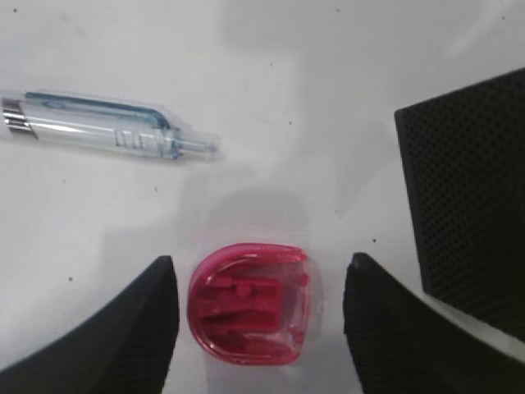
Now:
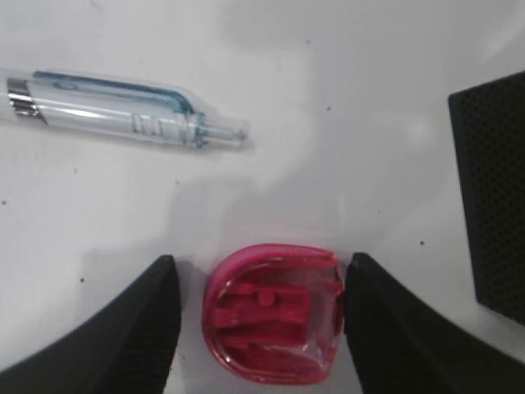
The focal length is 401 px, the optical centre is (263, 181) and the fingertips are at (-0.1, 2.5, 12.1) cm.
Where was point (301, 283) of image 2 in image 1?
[274, 277]
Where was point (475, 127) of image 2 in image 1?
[416, 140]
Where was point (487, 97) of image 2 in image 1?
[423, 113]
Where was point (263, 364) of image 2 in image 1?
[242, 348]
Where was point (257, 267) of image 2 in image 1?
[235, 263]
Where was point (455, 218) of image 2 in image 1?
[403, 220]
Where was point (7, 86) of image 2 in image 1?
[2, 106]
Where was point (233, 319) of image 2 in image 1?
[214, 309]
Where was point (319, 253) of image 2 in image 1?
[290, 250]
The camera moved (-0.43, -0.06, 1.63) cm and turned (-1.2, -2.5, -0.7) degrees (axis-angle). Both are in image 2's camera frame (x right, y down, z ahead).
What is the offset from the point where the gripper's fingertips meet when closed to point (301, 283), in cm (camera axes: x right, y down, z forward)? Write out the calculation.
Same point in image 1: (274, 277)
Lens distortion: small
Without the rotation = (274, 277) rotated by (1.2, 2.5, 0.7) degrees = (290, 269)
Shift in y = 269 - 283 = -14 px
Pixels from centre = 269 - 181 = 88 px
Depth = (focal length × move down - pixels from centre × move ahead) / shift = (401 × (-0.06) - 88 × 1.63) / (-14) = (-24.06 - 143.44) / (-14) = -167.5 / (-14) = 12.0 cm
Right of the camera = (x - centre x) × depth / focal length = (301 - 263) × 12.0 / 401 = 1.1 cm
Down from the camera = (y - centre y) × depth / focal length = (283 - 181) × 12.0 / 401 = 3.1 cm
From the fingertips = (right, down, depth) - fingertips = (1.1, 3.1, 12.0) - (-0.1, 2.5, 12.1) = (1.2, 0.6, -0.1) cm
Between the fingers? yes
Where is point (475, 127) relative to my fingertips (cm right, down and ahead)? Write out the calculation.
Same point in image 1: (416, 140)
Lens distortion: small
Without the rotation = (416, 140) rotated by (1.2, 2.5, 0.7) degrees = (437, 133)
Shift in x = 437 - 475 = -38 px
Pixels from centre = 437 - 263 = 174 px
Depth = (focal length × move right - pixels from centre × move ahead) / shift = (401 × (-0.43) - 174 × 1.63) / (-38) = (-172.43 - 283.62) / (-38) = -456.05 / (-38) = 12.0 cm
Right of the camera = (x - centre x) × depth / focal length = (475 - 263) × 12.0 / 401 = 6.3 cm
Down from the camera = (y - centre y) × depth / focal length = (127 - 181) × 12.0 / 401 = -1.6 cm
From the fingertips = (right, down, depth) - fingertips = (6.3, -1.6, 12.0) - (-0.1, 2.5, 12.1) = (6.4, -4.1, -0.1) cm
Between the fingers? no
